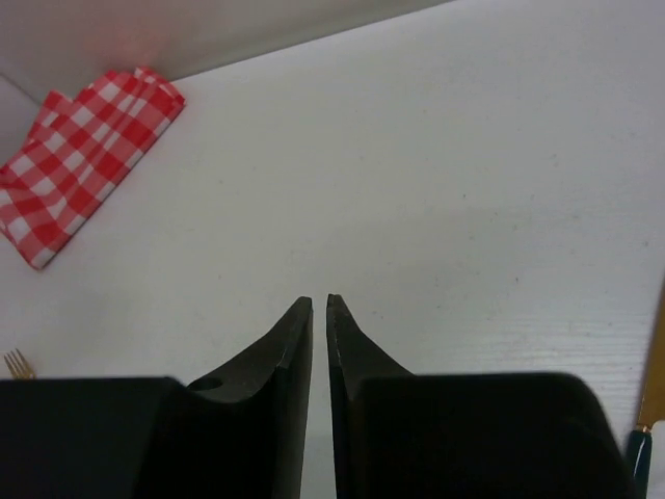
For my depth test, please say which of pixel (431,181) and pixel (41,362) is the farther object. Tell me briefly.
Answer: Of pixel (431,181) and pixel (41,362), the one farther from the camera is pixel (41,362).
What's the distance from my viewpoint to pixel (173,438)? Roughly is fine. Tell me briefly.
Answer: From the lens, pixel (173,438) is about 4 centimeters away.
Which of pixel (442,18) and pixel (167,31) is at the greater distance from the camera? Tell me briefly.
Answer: Of pixel (442,18) and pixel (167,31), the camera is farther from pixel (167,31).
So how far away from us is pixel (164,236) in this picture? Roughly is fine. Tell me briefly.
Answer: Looking through the camera, pixel (164,236) is about 47 centimeters away.
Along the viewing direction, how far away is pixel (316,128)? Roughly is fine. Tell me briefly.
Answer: The distance from the camera to pixel (316,128) is 45 centimeters.
